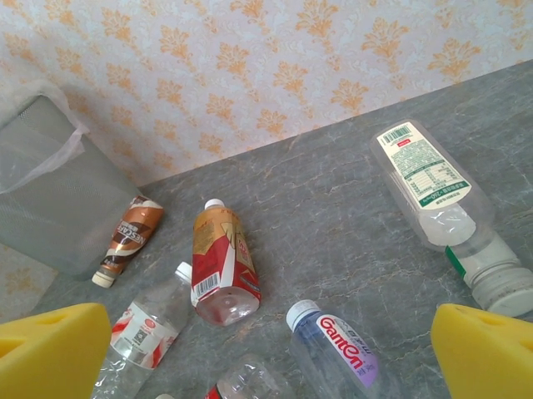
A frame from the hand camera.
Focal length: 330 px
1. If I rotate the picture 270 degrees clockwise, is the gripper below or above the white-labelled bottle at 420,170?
Below
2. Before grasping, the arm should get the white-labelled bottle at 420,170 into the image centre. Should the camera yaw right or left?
Right
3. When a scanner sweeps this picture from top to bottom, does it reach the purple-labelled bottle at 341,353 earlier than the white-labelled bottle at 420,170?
No
